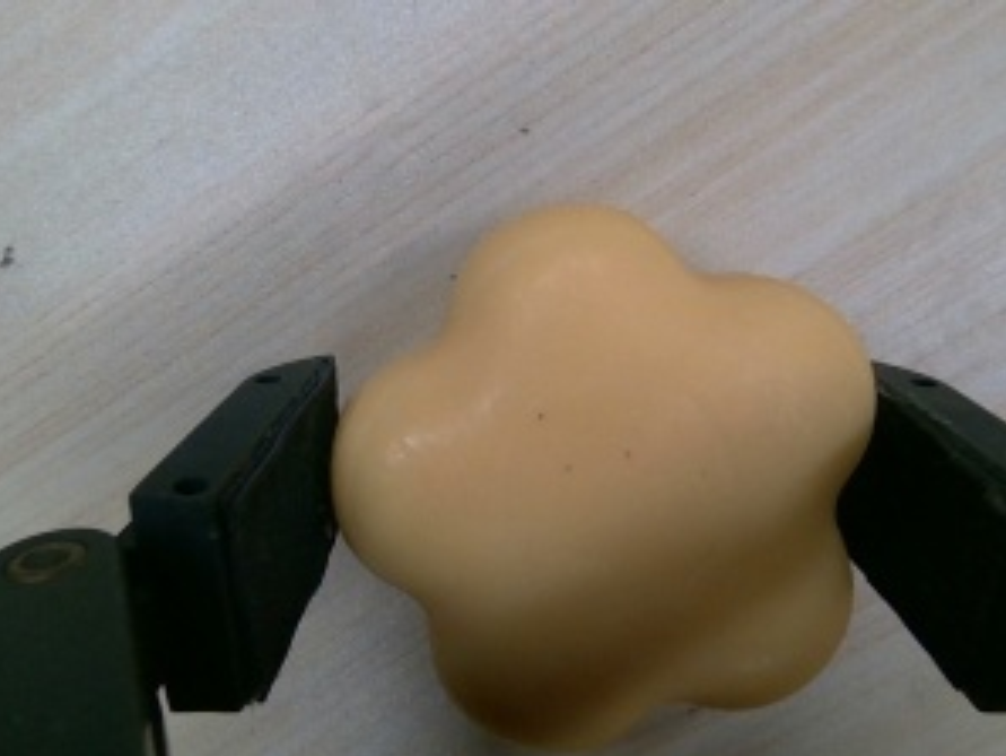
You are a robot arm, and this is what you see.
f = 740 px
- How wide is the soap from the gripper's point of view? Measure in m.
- 0.055 m
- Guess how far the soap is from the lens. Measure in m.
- 0.075 m
